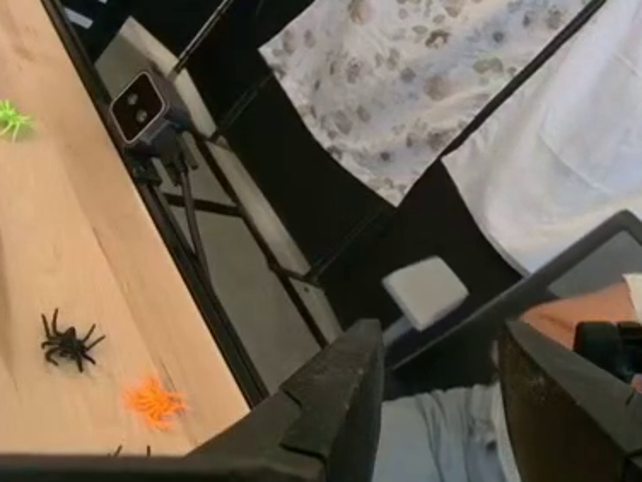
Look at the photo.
Q: Which of these two is closer to the gripper's fingertips: the green spider seen at (x=11, y=120) or the small black spider seen at (x=60, y=342)?
A: The small black spider
Q: relative to the orange spider seen at (x=156, y=402), is the green spider seen at (x=11, y=120) down or up in the photo
A: Up
Q: To get to the orange spider seen at (x=156, y=402), must the green spider seen at (x=11, y=120) move right or left in the picture?
A: Right
